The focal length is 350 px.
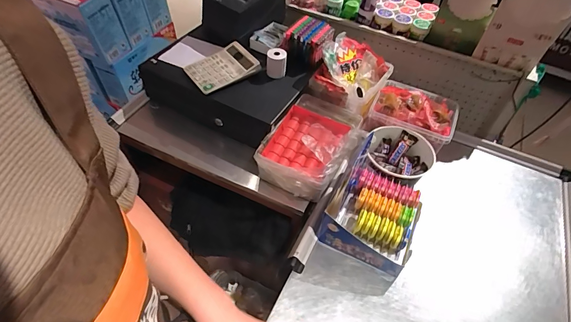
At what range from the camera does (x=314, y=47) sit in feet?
2.944

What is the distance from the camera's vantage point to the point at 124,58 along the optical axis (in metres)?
1.242

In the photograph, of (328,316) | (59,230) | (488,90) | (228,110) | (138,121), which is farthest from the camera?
(488,90)

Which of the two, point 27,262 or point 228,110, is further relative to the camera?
point 228,110

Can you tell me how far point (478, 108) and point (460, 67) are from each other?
6.31 inches

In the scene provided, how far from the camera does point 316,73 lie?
0.896 metres

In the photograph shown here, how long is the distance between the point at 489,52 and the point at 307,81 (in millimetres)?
535

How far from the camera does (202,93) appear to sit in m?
0.851

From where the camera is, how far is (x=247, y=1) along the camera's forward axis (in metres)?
0.929

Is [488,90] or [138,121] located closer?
[138,121]

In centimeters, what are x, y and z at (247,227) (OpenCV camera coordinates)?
(-10.2, 17.6, 91.4)

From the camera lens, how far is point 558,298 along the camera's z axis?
685 mm

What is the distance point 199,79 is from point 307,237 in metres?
0.468

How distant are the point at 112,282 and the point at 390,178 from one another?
595 mm

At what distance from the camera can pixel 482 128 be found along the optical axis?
1107mm

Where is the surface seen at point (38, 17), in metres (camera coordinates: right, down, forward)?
(-0.164, -0.095, 0.230)

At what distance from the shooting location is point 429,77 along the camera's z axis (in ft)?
3.557

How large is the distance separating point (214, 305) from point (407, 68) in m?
0.948

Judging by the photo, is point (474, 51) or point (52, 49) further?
point (474, 51)

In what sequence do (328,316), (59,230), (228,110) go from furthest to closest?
(228,110), (328,316), (59,230)

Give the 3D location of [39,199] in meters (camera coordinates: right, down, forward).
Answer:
(-0.159, 0.025, 0.223)

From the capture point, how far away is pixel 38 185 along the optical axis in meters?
0.225

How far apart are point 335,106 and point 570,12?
57.6 cm
